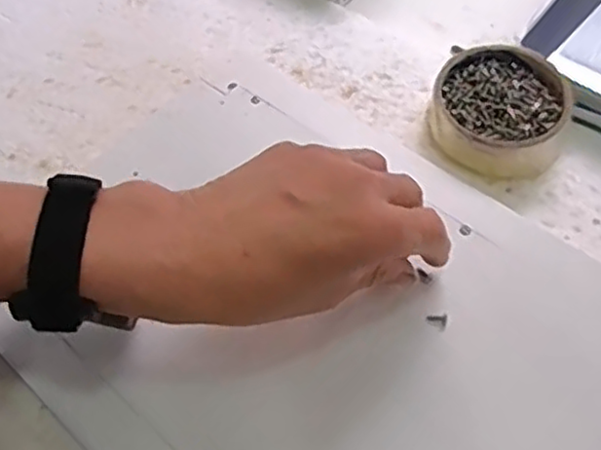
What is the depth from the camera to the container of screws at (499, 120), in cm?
45.1
